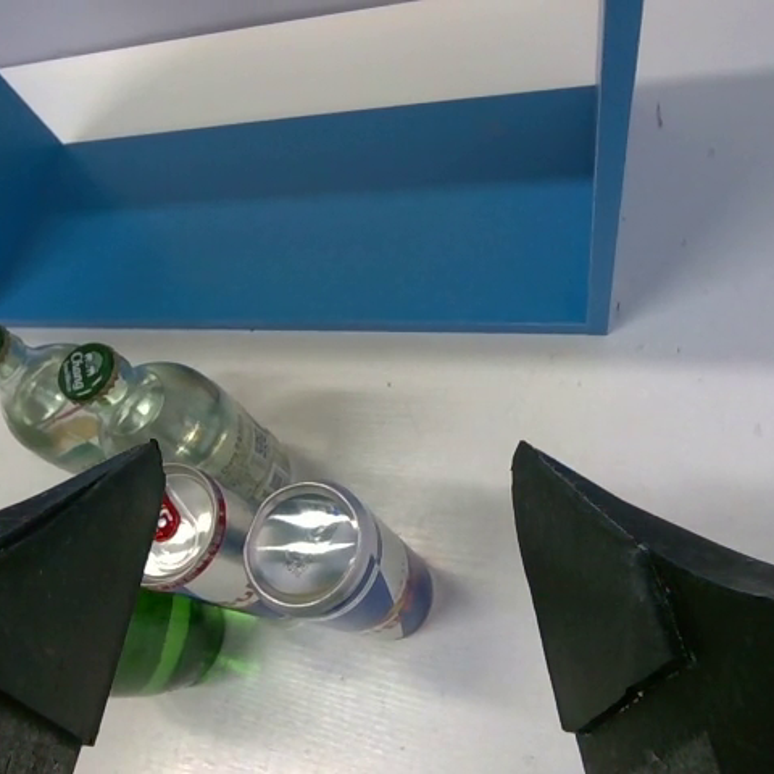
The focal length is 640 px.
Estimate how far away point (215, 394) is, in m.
0.312
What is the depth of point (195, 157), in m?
0.547
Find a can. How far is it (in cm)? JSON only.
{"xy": [323, 563], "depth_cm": 23.0}
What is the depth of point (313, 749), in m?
0.329
